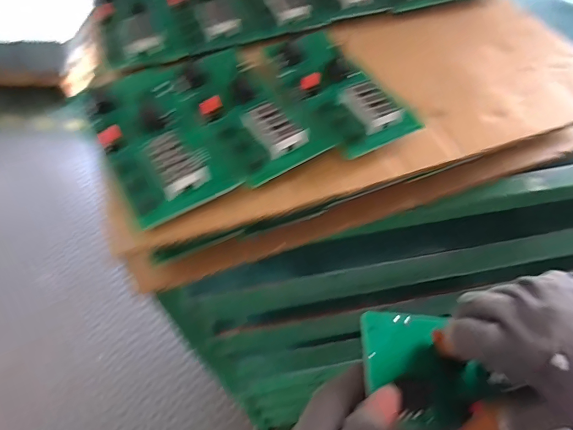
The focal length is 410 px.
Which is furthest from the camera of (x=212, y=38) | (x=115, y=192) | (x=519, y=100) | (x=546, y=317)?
(x=212, y=38)

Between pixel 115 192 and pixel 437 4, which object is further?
pixel 437 4

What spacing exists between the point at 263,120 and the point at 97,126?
111mm

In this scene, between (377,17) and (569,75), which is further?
(377,17)

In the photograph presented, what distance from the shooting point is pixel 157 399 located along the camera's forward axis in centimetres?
126.4

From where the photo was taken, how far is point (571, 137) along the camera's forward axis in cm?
34.0

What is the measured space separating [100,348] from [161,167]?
1.257m

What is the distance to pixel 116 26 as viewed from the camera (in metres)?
0.356

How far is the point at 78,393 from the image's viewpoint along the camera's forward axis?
1.276 meters

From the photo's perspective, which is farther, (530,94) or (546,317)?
(530,94)

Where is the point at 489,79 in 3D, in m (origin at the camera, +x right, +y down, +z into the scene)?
(0.164, -0.110, 0.322)

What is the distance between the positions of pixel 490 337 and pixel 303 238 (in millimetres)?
137

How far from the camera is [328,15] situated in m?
0.366

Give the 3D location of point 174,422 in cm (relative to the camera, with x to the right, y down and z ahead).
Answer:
(-31.4, 58.7, 122.5)

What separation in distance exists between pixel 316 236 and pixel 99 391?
1.238 meters

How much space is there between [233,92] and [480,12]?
0.834 ft

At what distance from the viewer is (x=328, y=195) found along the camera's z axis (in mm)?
264

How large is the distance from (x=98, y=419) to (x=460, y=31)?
1.360 metres

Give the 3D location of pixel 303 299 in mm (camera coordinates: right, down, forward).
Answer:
(17, 84, 421)

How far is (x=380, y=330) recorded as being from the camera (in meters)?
0.258

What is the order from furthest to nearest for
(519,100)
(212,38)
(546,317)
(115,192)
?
(212,38)
(519,100)
(115,192)
(546,317)

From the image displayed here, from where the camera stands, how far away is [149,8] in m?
0.367

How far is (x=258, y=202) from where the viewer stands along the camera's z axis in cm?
25.2
